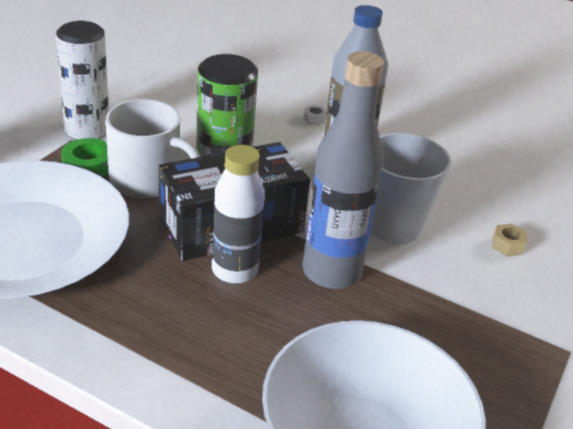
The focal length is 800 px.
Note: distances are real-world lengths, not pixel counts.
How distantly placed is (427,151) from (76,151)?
1.279 ft

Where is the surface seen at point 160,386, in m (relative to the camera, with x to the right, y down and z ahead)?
(-0.105, 0.143, 0.672)

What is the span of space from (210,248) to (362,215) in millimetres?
163

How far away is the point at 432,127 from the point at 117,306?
19.54 inches

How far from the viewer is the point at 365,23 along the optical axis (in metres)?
0.834

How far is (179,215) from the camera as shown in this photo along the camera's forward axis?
2.514 ft

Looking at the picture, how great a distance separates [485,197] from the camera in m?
0.925

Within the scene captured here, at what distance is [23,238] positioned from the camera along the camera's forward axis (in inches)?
31.26

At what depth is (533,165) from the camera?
3.235ft

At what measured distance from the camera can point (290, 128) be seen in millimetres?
1007

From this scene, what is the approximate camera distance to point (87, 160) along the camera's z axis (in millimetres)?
882

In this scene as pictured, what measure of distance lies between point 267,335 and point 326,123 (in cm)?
29.3

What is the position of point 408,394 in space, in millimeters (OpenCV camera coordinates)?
(101, 149, 674)

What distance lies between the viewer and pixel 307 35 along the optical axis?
4.008ft

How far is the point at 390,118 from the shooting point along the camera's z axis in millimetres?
1047

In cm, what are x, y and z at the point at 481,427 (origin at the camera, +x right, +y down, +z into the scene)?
(14.7, 16.0, 61.1)
